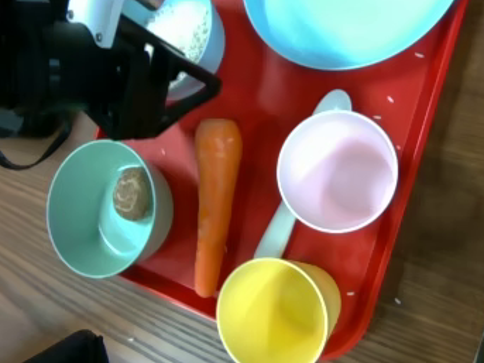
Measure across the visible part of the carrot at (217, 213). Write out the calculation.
Real size ≈ 13.7 cm
Edges: (217, 283), (219, 119)
Apparent size = √((219 − 217)² + (283 − 119)²) = 164 px
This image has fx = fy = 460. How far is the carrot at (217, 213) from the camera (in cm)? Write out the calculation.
Depth = focal length × real size / apparent size = 460 × 13.7 / 164 = 38.4 cm
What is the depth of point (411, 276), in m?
0.35
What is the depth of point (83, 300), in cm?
44.9
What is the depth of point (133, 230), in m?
0.43
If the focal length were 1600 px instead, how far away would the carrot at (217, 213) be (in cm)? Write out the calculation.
Depth = focal length × real size / apparent size = 1600 × 13.7 / 164 = 133.7 cm
